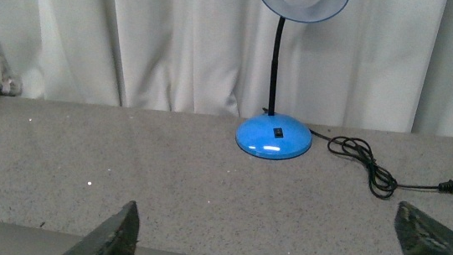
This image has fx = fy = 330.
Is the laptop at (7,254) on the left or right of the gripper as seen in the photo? left
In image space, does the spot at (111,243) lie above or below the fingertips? below
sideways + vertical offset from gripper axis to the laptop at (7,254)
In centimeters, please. left: 27.6 cm, down: 24.8 cm
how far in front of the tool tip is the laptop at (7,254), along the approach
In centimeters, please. 19.0 cm
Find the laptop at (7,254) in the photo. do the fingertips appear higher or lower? higher
